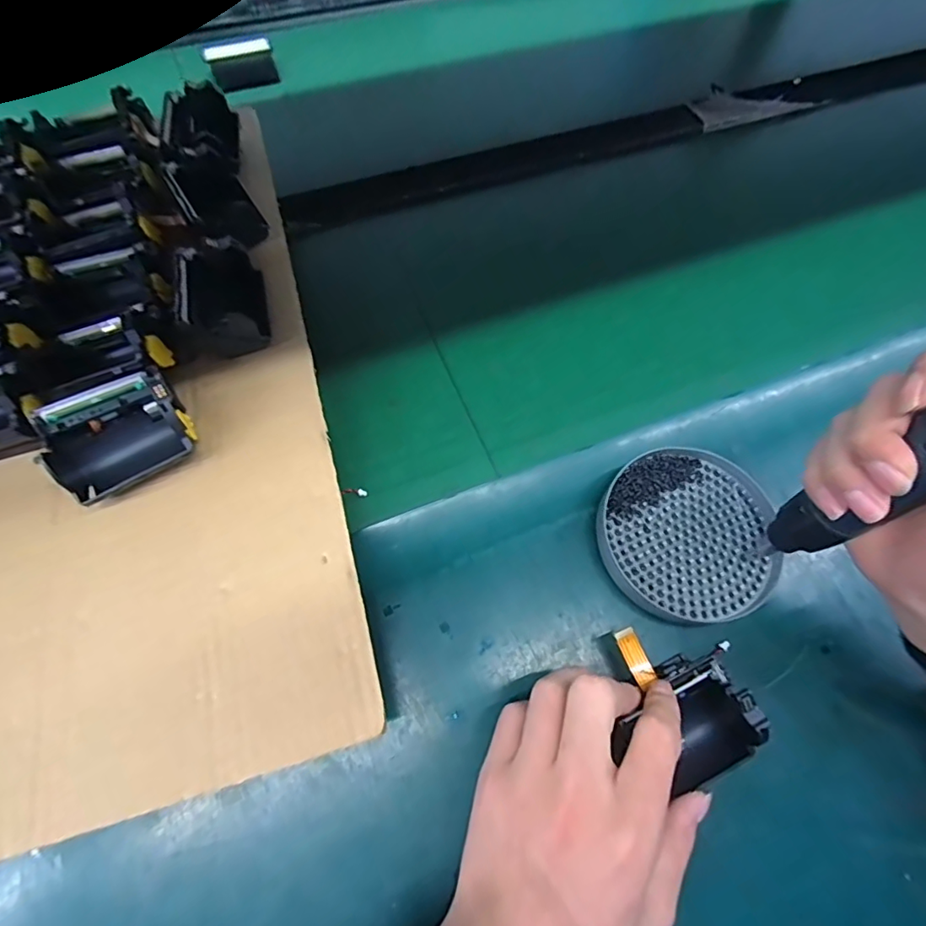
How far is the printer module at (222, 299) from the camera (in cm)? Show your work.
Edges: (222, 239), (222, 358)
True size ≈ 7.8 cm
Apparent size = 358 - 239 = 119 px
Focal length ≈ 510 px
Distance = focal length · true size / apparent size = 510 · 7.8 / 119 = 33.4 cm
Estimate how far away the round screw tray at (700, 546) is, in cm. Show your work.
Edges: (600, 554), (783, 556)
True size ≈ 12.1 cm
Apparent size = √((783 - 600)² + (556 - 554)²) = 183 px
Distance = focal length · true size / apparent size = 510 · 12.1 / 183 = 33.7 cm
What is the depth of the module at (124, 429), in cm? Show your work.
Edges: (37, 463), (179, 403)
True size ≈ 8.8 cm
Apparent size = √((179 - 37)² + (463 - 403)²) = 154 px
Distance = focal length · true size / apparent size = 510 · 8.8 / 154 = 29.1 cm
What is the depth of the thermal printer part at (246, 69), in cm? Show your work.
Edges: (210, 70), (274, 59)
True size ≈ 7.0 cm
Apparent size = √((274 - 210)² + (70 - 59)²) = 65 px
Distance = focal length · true size / apparent size = 510 · 7.0 / 65 = 54.9 cm
